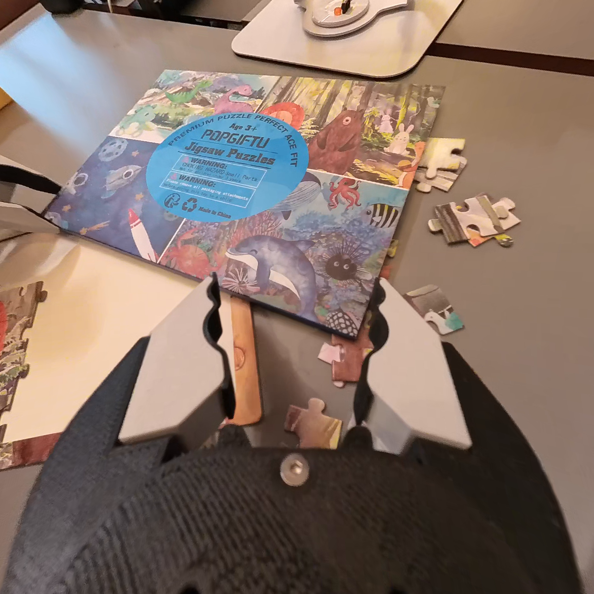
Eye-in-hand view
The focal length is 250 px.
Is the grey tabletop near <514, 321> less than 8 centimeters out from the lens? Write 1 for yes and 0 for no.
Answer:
0
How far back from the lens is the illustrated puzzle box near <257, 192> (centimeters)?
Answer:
I'd say 21.3 centimeters.
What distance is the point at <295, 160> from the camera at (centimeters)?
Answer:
Roughly 21.9 centimeters from the viewpoint.
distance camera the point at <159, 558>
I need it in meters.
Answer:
Estimated at 0.039 meters.
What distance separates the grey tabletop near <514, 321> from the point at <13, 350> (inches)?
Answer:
Close to 15.0 inches.
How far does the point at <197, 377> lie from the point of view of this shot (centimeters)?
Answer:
Estimated at 7.3 centimeters.
